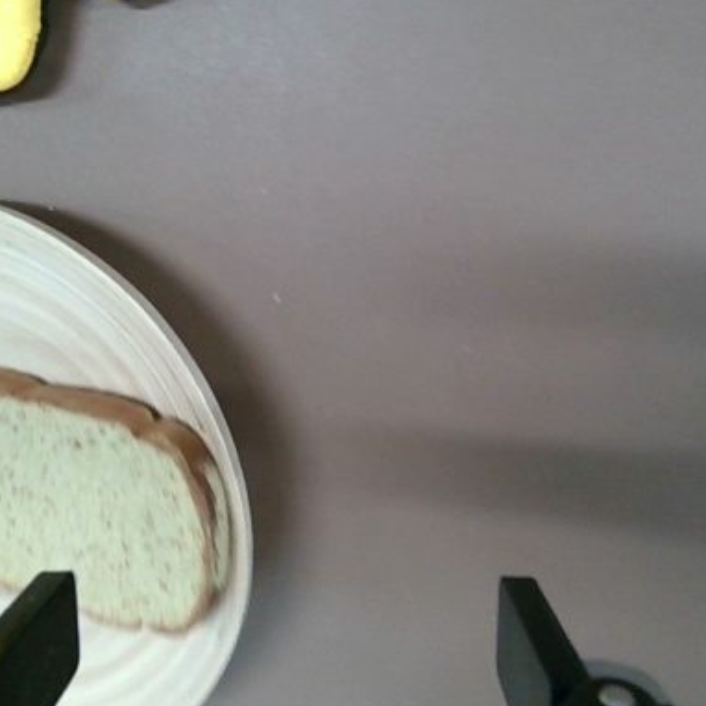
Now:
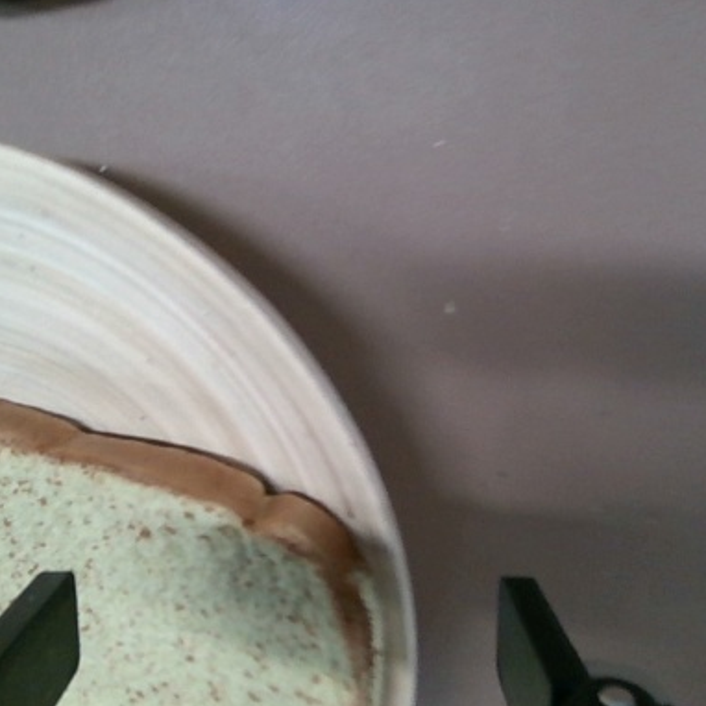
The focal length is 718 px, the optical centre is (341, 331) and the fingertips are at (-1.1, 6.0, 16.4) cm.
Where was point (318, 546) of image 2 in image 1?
[177, 447]
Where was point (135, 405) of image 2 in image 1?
[73, 365]
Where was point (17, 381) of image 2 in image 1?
out of view
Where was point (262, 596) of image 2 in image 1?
[147, 481]
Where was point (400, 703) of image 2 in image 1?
[240, 551]
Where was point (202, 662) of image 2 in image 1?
[116, 527]
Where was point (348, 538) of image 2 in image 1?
[202, 445]
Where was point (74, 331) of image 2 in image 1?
[32, 317]
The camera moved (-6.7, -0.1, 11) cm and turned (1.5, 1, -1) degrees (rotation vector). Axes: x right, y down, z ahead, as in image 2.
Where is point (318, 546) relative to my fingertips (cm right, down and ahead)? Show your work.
In image 1: (177, 447)
Lens distortion: small
Without the rotation = (177, 447) rotated by (-1.5, -1, 1) degrees = (161, 464)
Disparity in x = 161 - 318 = -157 px
Pixels from centre = 161 - 341 = -180 px
Depth = (focal length * move right - pixels from centre * move ahead) / disparity = (718 * (-6.7) - (-180) * 11) / (-157) = (-4810.6 - (-1980)) / (-157) = -2830.6 / (-157) = 18.0 cm
Right of the camera = (x - centre x) * depth / focal length = (318 - 341) * 18.0 / 718 = -0.6 cm
Down from the camera = (y - centre y) * depth / focal length = (546 - 331) * 18.0 / 718 = 5.4 cm
Offset = (right, down, depth) - fingertips = (-0.6, 5.4, 18.0) - (-1.1, 6.0, 16.4) = (0.5, -0.6, 1.6) cm
Would closing now pinch that exact spot? no
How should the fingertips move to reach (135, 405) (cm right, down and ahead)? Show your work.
In image 1: (73, 365)
Lens distortion: small
Without the rotation = (73, 365) rotated by (-1.5, -1, 1) degrees = (57, 379)
Disparity in x = 57 - 135 = -78 px
Pixels from centre = 57 - 341 = -284 px
Depth = (focal length * move right - pixels from centre * move ahead) / disparity = (718 * (-6.7) - (-284) * 11) / (-78) = (-4810.6 - (-3124)) / (-78) = -1686.6 / (-78) = 21.6 cm
Right of the camera = (x - centre x) * depth / focal length = (135 - 341) * 21.6 / 718 = -6.2 cm
Down from the camera = (y - centre y) * depth / focal length = (405 - 331) * 21.6 / 718 = 2.2 cm
Offset = (right, down, depth) - fingertips = (-6.2, 2.2, 21.6) - (-1.1, 6.0, 16.4) = (-5.1, -3.8, 5.2) cm
Would closing now pinch that exact spot? no
